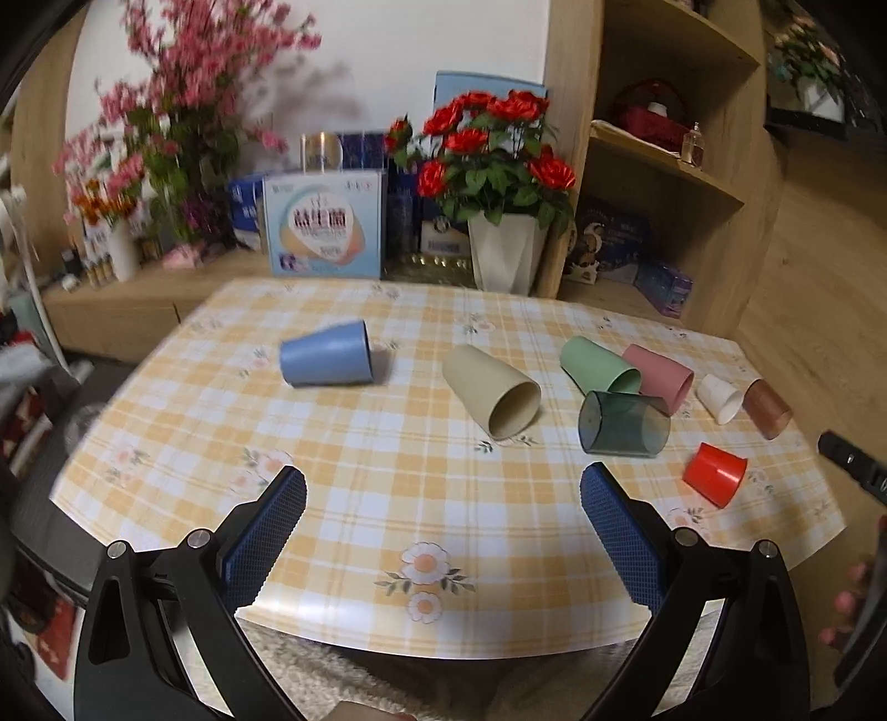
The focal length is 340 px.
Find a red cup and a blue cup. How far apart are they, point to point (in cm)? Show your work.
Red cup: pixel (715, 473), depth ≈ 27.1 cm
Blue cup: pixel (326, 362), depth ≈ 36.7 cm
Gap across the image ≈ 44.6 cm
Depth gap = 36.7 - 27.1 = 9.6 cm
Straight-line distance = sqrt(gap across the image^2 + depth gap^2) = sqrt(44.6^2 + 9.6^2) = 45.6 cm
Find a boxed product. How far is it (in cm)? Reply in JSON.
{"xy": [325, 225], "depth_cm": 66.0}
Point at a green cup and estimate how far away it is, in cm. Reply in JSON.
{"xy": [597, 366], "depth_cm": 38.6}
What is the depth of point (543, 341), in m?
0.53
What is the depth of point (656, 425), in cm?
30.8
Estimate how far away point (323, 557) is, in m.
0.23
